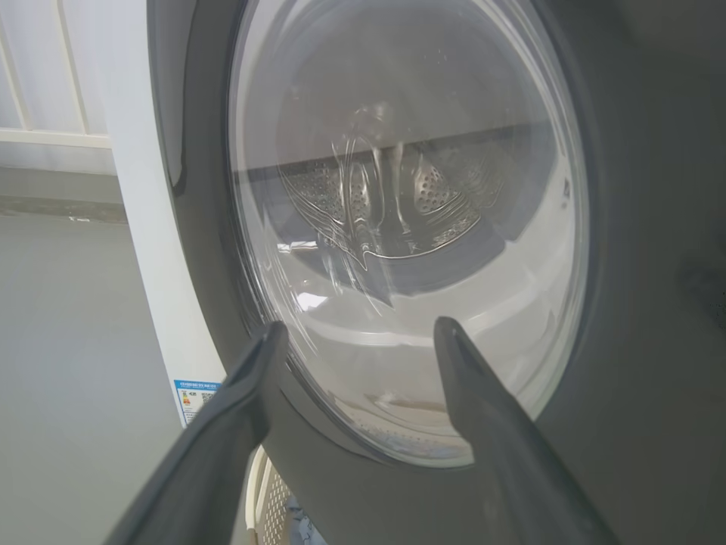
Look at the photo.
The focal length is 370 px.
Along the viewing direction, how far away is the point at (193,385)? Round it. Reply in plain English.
The point at (193,385) is at a depth of 53 cm.
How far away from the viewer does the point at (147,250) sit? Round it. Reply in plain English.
The z-distance from the camera to the point at (147,250) is 42 cm.
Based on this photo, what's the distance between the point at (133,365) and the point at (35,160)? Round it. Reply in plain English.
A string stretched from the point at (133,365) to the point at (35,160) would measure 101 cm.
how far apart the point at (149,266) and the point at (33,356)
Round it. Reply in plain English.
The actual distance between the point at (149,266) and the point at (33,356) is close to 50 cm.
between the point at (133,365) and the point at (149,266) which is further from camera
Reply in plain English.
Of the pair the point at (133,365) and the point at (149,266), the one farther out is the point at (133,365).
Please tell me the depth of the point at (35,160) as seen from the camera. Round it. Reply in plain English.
In this image, the depth of the point at (35,160) is roughly 124 cm.
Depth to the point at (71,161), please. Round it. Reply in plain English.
The distance from the camera to the point at (71,161) is 124 cm.
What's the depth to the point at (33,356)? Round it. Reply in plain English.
Along the camera's viewing axis, the point at (33,356) is 71 cm out.
